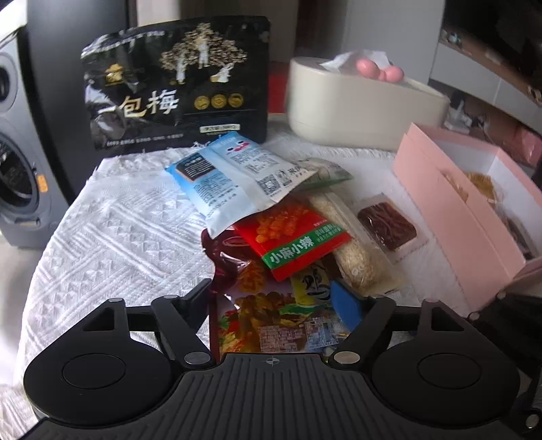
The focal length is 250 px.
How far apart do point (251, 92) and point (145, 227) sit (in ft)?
0.61

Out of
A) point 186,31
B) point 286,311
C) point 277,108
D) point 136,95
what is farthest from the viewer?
point 277,108

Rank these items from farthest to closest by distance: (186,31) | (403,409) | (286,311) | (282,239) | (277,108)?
(277,108) → (186,31) → (282,239) → (286,311) → (403,409)

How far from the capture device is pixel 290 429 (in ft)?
0.12

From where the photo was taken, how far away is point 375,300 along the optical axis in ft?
0.31

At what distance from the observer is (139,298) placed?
0.495 ft

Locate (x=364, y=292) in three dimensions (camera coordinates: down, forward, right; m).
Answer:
(0.045, 0.153, 0.060)

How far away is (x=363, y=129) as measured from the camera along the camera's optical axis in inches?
11.22

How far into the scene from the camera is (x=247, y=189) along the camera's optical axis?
0.594 ft

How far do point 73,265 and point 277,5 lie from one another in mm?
842

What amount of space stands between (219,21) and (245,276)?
26.2 centimetres

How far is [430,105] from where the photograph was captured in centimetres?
25.7

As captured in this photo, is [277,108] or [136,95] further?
[277,108]

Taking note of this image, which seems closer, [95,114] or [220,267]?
[220,267]

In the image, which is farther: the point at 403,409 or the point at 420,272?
the point at 420,272

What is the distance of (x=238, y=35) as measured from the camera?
0.22 m

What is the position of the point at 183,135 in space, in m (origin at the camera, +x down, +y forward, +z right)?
(-0.104, 0.274, -0.104)

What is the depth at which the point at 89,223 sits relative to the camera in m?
0.19

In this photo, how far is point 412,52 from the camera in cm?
75.9

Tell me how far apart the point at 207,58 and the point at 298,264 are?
0.795ft

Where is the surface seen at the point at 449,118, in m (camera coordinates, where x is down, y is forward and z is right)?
(-0.684, 1.242, 1.155)

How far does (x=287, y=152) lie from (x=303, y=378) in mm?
260

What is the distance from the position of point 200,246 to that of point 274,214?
0.199 feet
